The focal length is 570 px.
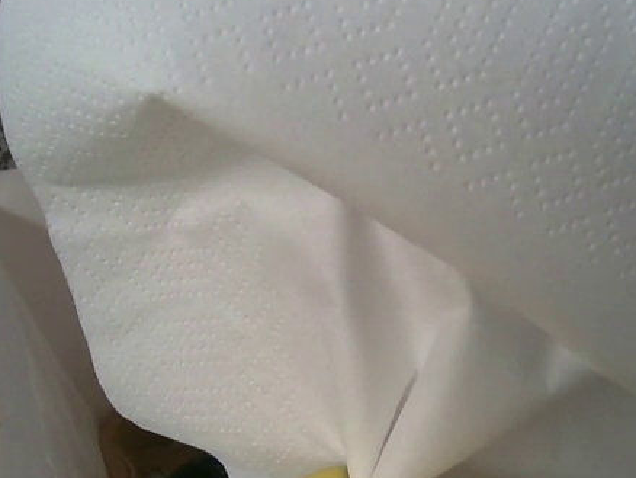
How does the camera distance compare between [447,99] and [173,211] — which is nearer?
[447,99]

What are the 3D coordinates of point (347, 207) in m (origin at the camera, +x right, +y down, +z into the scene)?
(0.004, -0.004, 0.077)

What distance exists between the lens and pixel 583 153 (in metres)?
0.065

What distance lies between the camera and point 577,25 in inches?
2.48

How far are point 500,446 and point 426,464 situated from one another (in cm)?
1.6

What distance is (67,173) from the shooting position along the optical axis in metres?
0.084

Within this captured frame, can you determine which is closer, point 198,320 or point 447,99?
point 447,99

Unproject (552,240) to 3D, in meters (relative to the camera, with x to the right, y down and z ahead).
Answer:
(0.029, 0.000, 0.069)

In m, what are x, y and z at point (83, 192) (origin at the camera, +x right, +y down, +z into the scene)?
(-0.034, -0.007, 0.086)

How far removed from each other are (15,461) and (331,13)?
19.8 cm

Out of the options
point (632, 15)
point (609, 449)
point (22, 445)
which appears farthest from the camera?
point (22, 445)

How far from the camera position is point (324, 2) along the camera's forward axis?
0.067 meters

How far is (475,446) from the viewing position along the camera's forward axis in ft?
0.247

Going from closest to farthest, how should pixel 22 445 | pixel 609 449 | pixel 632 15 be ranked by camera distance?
pixel 632 15, pixel 609 449, pixel 22 445

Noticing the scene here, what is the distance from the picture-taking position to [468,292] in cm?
7.5

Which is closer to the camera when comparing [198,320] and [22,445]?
[198,320]

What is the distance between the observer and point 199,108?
0.071 m

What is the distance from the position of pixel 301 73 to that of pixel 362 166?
13 millimetres

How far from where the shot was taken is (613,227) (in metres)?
0.067

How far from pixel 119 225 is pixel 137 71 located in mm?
25

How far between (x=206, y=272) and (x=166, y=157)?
18 millimetres

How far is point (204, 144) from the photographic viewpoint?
0.260 feet
